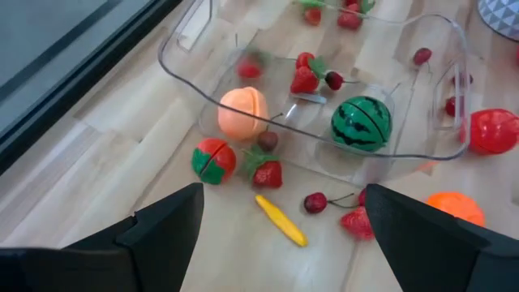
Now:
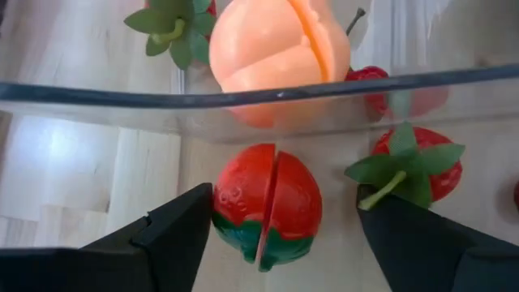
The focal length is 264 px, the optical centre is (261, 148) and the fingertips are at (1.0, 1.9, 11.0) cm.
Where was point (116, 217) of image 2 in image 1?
[142, 147]
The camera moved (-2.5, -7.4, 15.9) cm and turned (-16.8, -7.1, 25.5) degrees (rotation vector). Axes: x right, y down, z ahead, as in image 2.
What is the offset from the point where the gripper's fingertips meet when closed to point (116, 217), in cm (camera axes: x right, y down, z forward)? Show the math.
Match in image 1: (142, 147)
Lens distortion: small
Corrected for the turn = (142, 147) rotated by (16.8, 7.1, -25.5) degrees = (171, 116)
Shift in y = 116 - 217 = -101 px
Pixels from centre = 116 - 148 = -32 px
Depth = (focal length * move down - pixels from centre * move ahead) / shift = (264 * (-7.4) - (-32) * 15.9) / (-101) = (-1953.6 - (-508.8)) / (-101) = -1444.8 / (-101) = 14.3 cm
Right of the camera ~ -8.0 cm
Down from the camera ~ 3.8 cm
From the fingertips = (right, down, depth) - fingertips = (-8.0, 3.8, 14.3) - (1.0, 1.9, 11.0) = (-9.0, 1.9, 3.3) cm
Between the fingers? no
